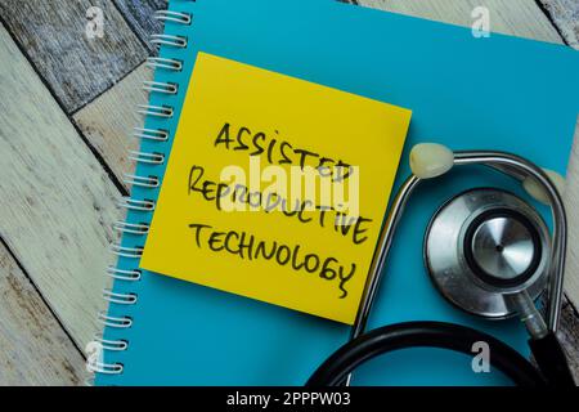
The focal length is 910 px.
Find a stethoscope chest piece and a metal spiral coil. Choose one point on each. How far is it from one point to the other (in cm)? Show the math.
Stethoscope chest piece: at (488, 251), depth ≈ 29.8 cm
Metal spiral coil: at (135, 204), depth ≈ 32.3 cm
Offset in the image plane ≈ 12.1 cm
Depth offset = 32.3 - 29.8 = 2.5 cm
Total distance = sqrt(offset in the image plane^2 + depth offset^2) = sqrt(12.1^2 + 2.5^2) = 12.4 cm
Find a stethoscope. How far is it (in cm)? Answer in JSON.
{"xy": [475, 271], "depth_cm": 29.7}
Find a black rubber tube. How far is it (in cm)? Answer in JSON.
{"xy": [422, 340], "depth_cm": 28.9}
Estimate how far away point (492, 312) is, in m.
0.306
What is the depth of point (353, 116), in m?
0.315
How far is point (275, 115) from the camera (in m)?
0.316
